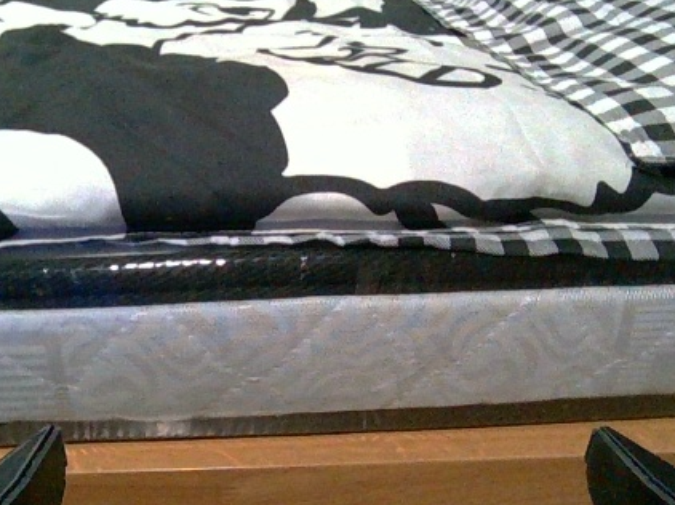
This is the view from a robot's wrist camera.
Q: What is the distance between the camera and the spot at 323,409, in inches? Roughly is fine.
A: 10 in
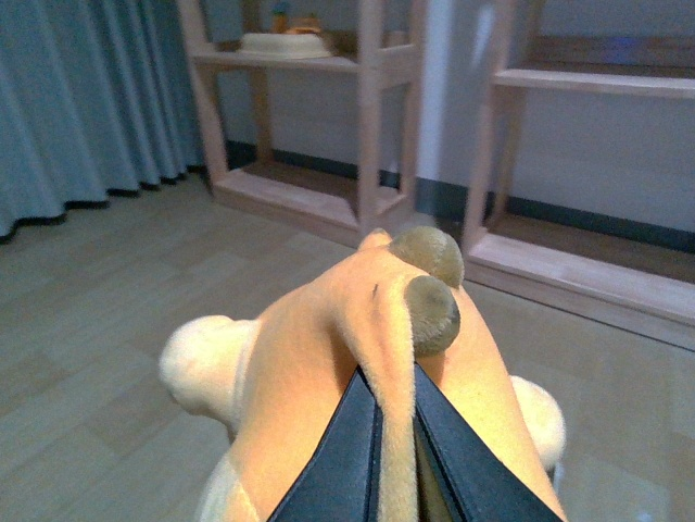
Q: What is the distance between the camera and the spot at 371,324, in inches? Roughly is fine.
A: 4 in
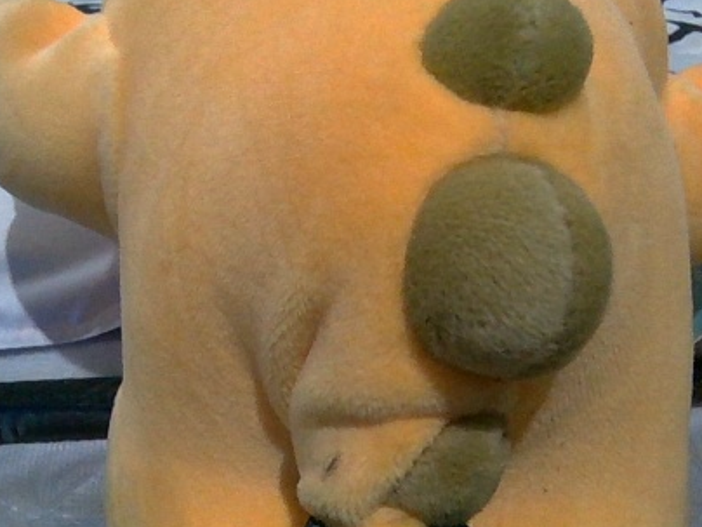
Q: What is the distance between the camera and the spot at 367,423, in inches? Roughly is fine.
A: 3 in
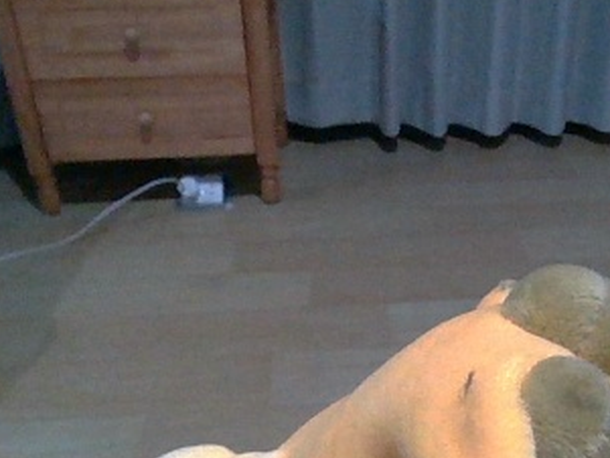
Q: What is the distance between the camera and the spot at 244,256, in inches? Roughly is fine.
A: 54 in
